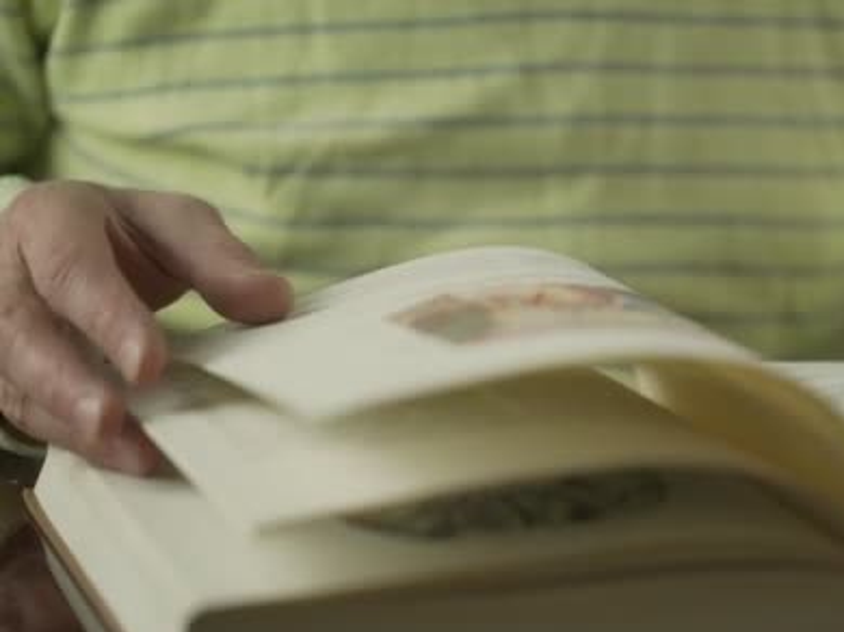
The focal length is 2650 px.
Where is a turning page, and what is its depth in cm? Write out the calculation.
Pixel: (449, 334)
Edges: (176, 356), (747, 351)
Size in the image = sqrt((747 - 176)**2 + (356 - 351)**2) = 571 px
True size ~ 16.5 cm
Distance from the camera = focal length * true size / size in the image = 2650 * 16.5 / 571 = 76.6 cm
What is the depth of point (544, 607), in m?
0.72
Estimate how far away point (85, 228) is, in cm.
89.9
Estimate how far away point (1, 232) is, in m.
0.92
